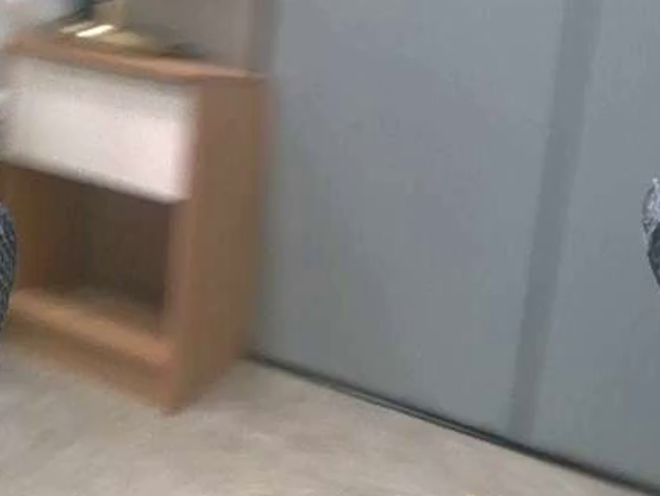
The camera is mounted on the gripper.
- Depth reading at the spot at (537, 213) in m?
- That's 1.3m.
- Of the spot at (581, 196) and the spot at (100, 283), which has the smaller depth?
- The spot at (581, 196), it seems.
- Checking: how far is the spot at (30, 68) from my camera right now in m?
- Looks like 1.2m.
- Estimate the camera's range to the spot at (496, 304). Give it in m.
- Depth: 1.3m.
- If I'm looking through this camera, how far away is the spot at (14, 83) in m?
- The depth is 1.3m.
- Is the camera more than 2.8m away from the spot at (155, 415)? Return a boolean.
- False
